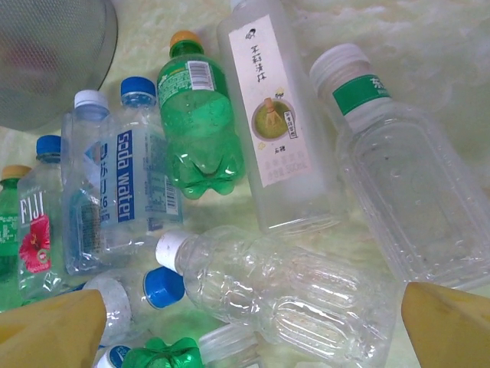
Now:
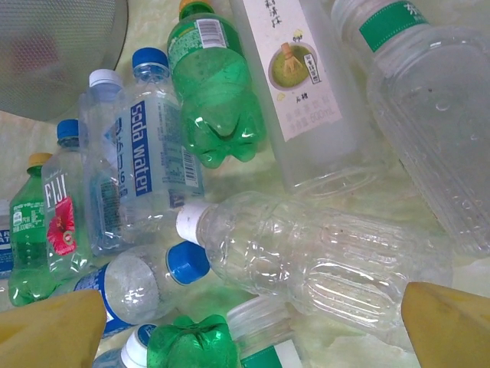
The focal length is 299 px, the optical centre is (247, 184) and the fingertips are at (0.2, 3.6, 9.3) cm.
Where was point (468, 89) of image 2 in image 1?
[415, 162]
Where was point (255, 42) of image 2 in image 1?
[241, 93]
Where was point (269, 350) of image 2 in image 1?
out of view
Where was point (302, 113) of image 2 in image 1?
[279, 163]
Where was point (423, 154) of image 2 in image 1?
[378, 212]
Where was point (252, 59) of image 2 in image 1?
[237, 107]
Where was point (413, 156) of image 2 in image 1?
[370, 212]
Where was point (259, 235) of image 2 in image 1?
[234, 270]
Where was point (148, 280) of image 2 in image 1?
[124, 304]
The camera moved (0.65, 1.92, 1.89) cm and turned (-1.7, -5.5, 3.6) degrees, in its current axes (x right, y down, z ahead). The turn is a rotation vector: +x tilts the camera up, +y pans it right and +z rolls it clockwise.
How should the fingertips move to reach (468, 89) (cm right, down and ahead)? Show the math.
Match in image 1: (415, 162)
Lens distortion: small
Corrected for the turn = (415, 162) rotated by (1.7, 5.5, -3.6) degrees = (454, 139)
Disparity in y = 139 - 89 = 50 px
Pixels from centre = 139 - 184 = -45 px
Depth = (focal length * move down - pixels from centre * move ahead) / disparity = (299 * 1.92 - (-45) * 1.89) / 50 = (574.08 - (-85.05)) / 50 = 659.13 / 50 = 13.2 cm
Right of the camera: about 9.9 cm
Down from the camera: about -4.3 cm
Offset = (right, down, depth) - fingertips = (9.9, -4.3, 13.2) - (0.2, 3.6, 9.3) = (9.7, -7.9, 3.9) cm
Between the fingers? no
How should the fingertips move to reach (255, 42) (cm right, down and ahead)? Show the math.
Match in image 1: (241, 93)
Lens distortion: small
Corrected for the turn = (241, 93) rotated by (1.7, 5.5, -3.6) degrees = (264, 83)
Disparity in y = 83 - 42 = 41 px
Pixels from centre = 83 - 184 = -101 px
Depth = (focal length * move down - pixels from centre * move ahead) / disparity = (299 * 1.92 - (-101) * 1.89) / 41 = (574.08 - (-190.89)) / 41 = 764.97 / 41 = 18.7 cm
Right of the camera = (x - centre x) * depth / focal length = (255 - 247) * 18.7 / 299 = 0.5 cm
Down from the camera = (y - centre y) * depth / focal length = (42 - 184) * 18.7 / 299 = -8.9 cm
Offset = (right, down, depth) - fingertips = (0.5, -8.9, 18.7) - (0.2, 3.6, 9.3) = (0.3, -12.5, 9.4) cm
Between the fingers? no
